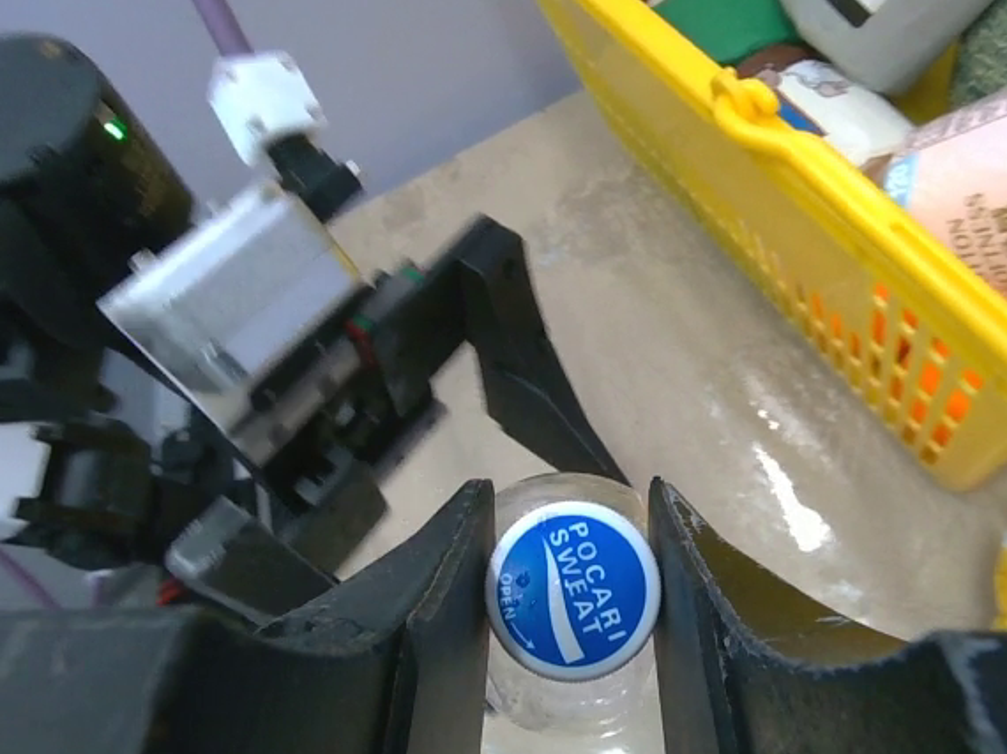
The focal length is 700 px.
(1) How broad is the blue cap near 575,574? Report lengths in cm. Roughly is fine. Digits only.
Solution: 3
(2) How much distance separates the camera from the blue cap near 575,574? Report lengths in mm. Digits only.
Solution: 113
